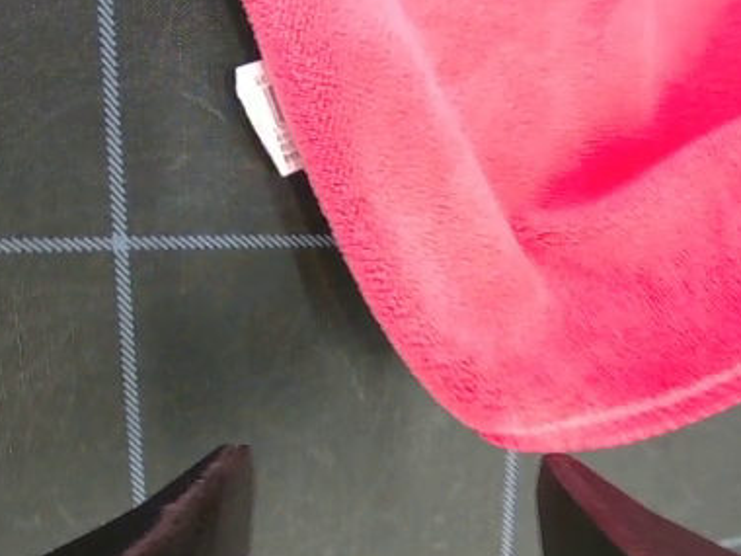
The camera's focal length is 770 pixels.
[request] How far to the side of the end effector does the pink towel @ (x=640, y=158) lie (m)? A rough figure will do. Answer in JSON. Count right as positive.
[reply] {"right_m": 0.07}
[request] How much lateral travel brings the tool tip in line with the white care label @ (x=256, y=92) (m)? A rough figure will do. Answer in JSON. Count right as positive.
[reply] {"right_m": -0.03}
[request] Would the gripper still be short of the white care label @ (x=256, y=92) after advancing 0.2 m in the direction it points? Answer in JSON.
[reply] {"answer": false}
[request] Give me the range from the camera to the pink towel. (in m) A rough figure will do. Answer in JSON.
[reply] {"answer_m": 0.21}
